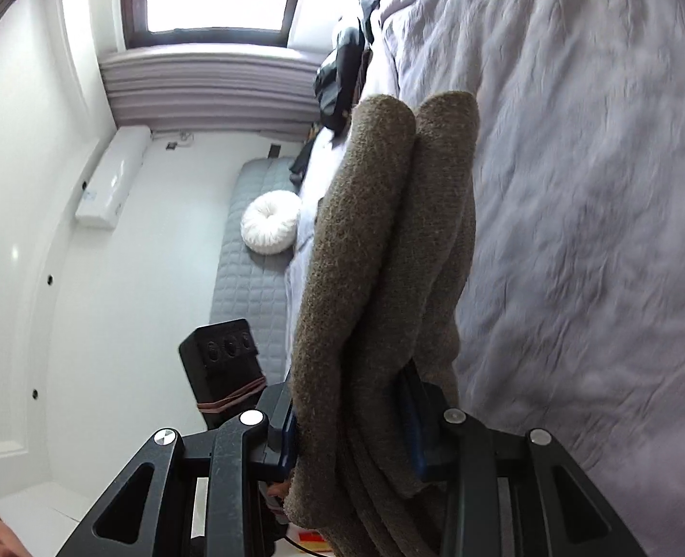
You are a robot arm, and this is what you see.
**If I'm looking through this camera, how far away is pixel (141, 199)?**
178.9 cm

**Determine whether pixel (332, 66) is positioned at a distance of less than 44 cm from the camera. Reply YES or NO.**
NO

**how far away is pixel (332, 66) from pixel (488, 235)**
92.6 cm

